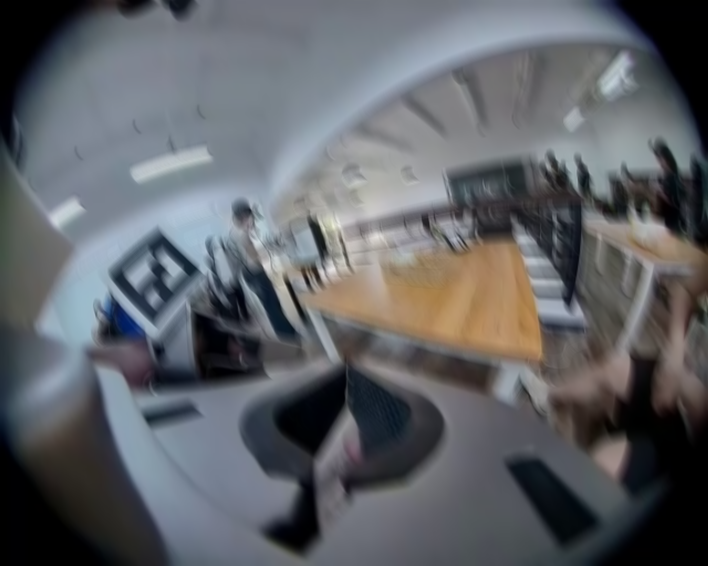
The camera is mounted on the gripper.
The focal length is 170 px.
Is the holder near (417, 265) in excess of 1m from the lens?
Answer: No.
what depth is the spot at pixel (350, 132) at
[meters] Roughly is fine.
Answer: 1.6
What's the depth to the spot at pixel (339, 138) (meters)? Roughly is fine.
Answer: 1.7
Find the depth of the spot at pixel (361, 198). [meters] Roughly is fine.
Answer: 6.8
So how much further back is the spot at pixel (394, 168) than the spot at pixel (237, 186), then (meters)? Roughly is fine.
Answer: 2.6
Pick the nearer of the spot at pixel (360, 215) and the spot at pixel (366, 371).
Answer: spot at pixel (366, 371)
